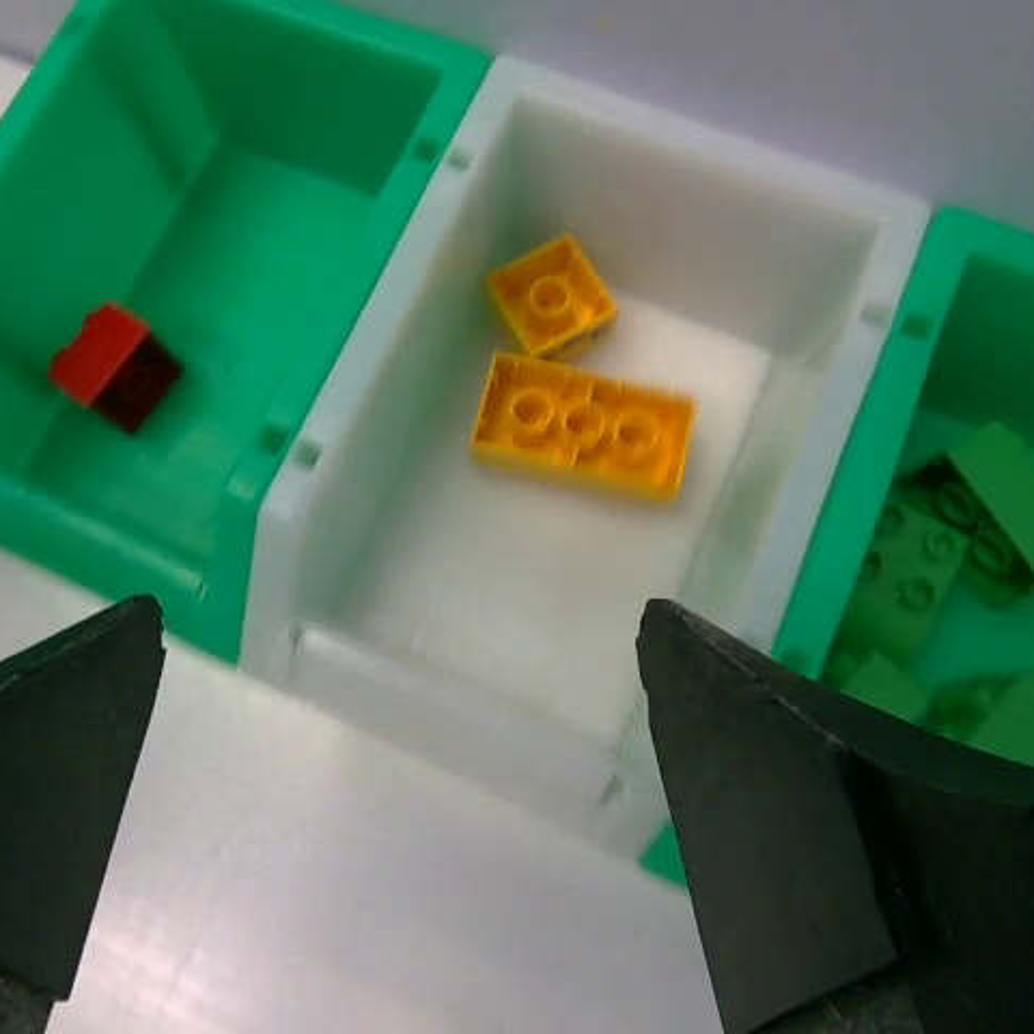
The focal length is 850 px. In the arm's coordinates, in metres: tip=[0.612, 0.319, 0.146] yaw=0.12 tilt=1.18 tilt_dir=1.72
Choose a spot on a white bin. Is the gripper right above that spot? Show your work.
White bin: at (345, 518)
Going straight down, the gripper lands at: (428, 671)
Gap right in the picture: about -0.023 m
Gap up in the picture: about 0.042 m
Picture right, in the arm's axes = (cos(yaw), sin(yaw)) = (cos(0.12), sin(0.12)) = (0.993, 0.120)
Picture up, in the arm's axes = (-sin(yaw), cos(yaw)) = (-0.120, 0.993)
Move = gap right * picture right + gap up * picture up = -0.023 * (0.993, 0.120) + 0.042 * (-0.120, 0.993) = (-0.028, 0.039) m
Goal = tip + move = (0.612, 0.319) + (-0.028, 0.039) = (0.584, 0.358) m
Distance to move = sqrt((-0.028)^2 + 0.039^2) = 0.048 m
Lined up (within 0.02 m)? 0.048 >= 0.02, so no
